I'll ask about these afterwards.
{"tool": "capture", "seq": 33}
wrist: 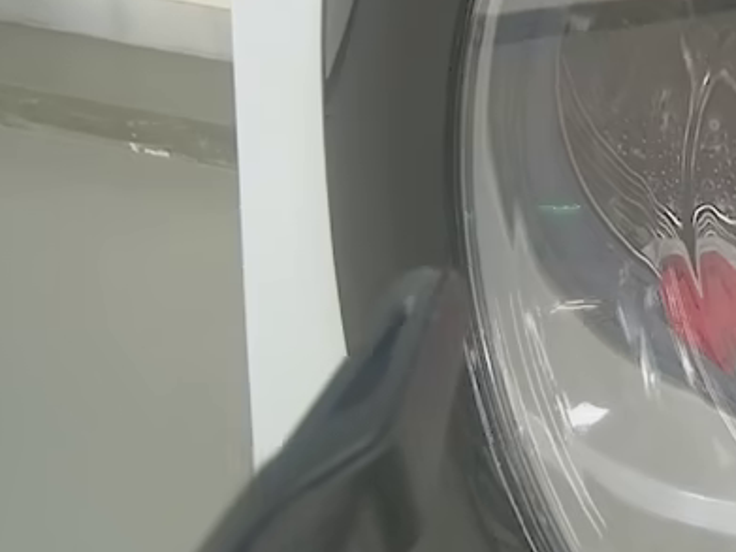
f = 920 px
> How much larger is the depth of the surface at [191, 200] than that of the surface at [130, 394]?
33.4 centimetres
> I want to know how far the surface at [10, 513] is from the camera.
89.2 centimetres
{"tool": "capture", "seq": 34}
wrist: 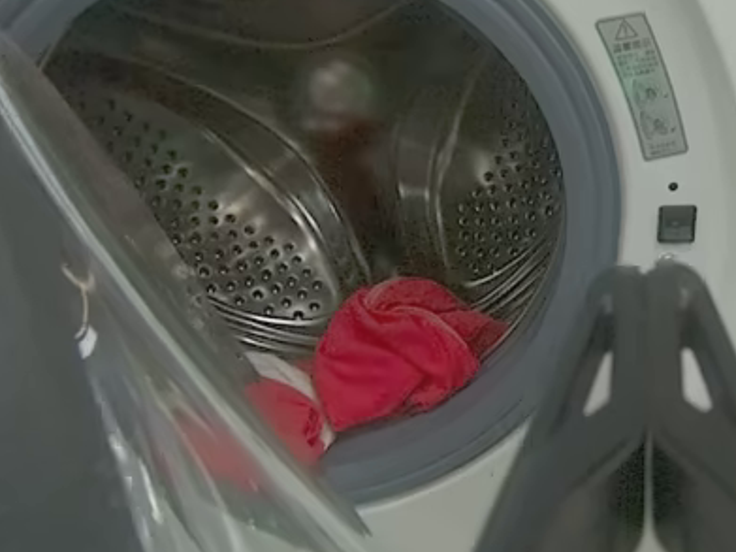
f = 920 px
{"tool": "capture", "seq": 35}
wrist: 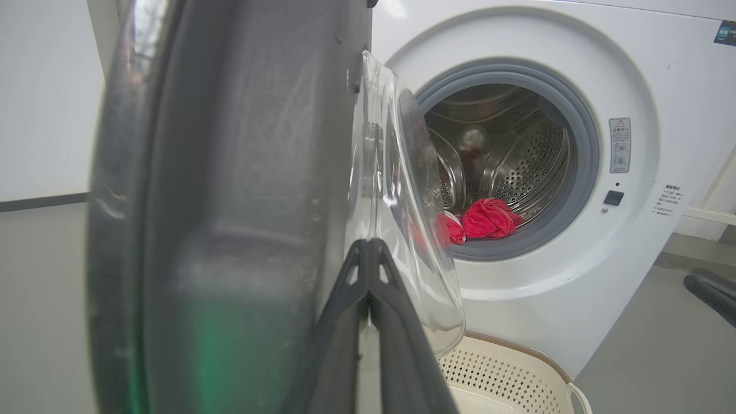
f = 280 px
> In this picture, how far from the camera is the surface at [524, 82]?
38.8 centimetres
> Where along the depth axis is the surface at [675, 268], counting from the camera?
110.1 centimetres
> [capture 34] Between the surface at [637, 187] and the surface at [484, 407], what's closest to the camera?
The surface at [637, 187]
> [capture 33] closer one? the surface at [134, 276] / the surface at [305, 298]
The surface at [305, 298]
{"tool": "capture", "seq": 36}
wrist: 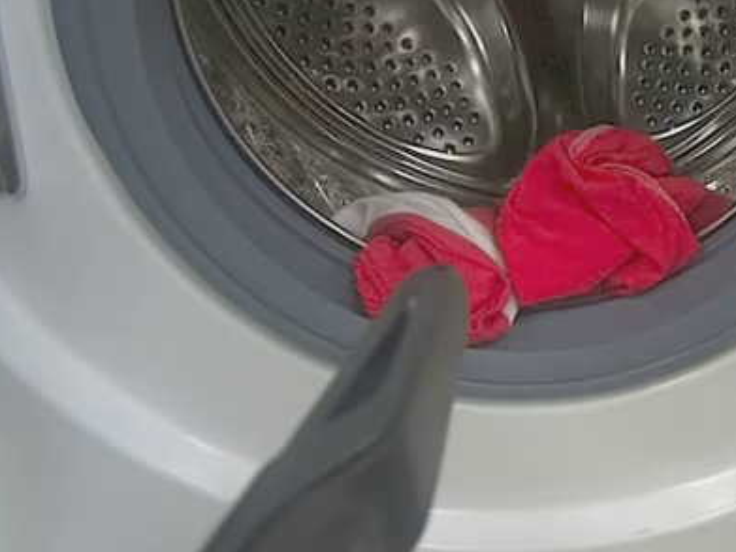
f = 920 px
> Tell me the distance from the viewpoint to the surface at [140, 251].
40.9 centimetres
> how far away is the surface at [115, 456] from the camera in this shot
44.3 centimetres
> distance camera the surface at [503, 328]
43.5 centimetres
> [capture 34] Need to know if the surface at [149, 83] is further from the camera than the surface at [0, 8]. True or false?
True
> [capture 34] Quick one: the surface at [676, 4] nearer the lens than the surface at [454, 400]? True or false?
True
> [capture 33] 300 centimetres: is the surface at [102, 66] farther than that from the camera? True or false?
False
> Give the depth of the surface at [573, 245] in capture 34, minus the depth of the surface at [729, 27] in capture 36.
-12.9 centimetres
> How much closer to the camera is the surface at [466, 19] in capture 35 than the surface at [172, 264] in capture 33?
84.0 centimetres
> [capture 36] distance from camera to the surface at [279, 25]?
72.5 centimetres
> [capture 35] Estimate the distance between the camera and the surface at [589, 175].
41.4 centimetres
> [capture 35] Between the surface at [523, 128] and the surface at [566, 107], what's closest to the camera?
The surface at [566, 107]
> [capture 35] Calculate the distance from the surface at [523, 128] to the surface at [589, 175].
34.0 centimetres
